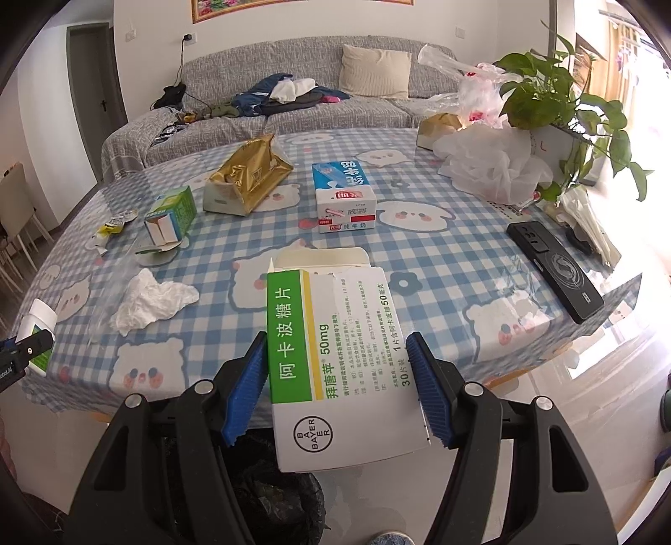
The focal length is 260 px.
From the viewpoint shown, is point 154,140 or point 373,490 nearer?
point 373,490

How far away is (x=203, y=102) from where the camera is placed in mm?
1203

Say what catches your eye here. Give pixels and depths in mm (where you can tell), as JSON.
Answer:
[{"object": "black phone", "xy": [553, 268], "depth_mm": 235}, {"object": "blue milk carton", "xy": [342, 196], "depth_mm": 271}, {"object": "potted plant", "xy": [557, 109]}]

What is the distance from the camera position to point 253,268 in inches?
10.06

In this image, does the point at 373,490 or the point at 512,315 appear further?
the point at 373,490

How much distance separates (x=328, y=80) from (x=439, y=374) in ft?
5.645

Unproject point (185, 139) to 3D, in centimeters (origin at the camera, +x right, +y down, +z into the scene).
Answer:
(-71.7, -61.2, 91.0)

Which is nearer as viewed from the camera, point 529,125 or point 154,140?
point 529,125

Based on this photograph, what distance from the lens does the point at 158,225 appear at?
10.30 inches

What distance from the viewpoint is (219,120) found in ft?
3.376

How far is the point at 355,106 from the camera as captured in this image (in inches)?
41.66

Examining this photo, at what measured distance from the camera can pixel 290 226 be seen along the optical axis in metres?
0.304

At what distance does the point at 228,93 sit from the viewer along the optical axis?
3.983 feet

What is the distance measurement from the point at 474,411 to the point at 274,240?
263 millimetres

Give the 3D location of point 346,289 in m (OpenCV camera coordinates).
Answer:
(0.002, 0.008, 0.126)

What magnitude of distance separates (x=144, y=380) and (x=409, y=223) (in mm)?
333

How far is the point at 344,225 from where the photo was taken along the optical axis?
11.30 inches

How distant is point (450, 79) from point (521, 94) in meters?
1.561
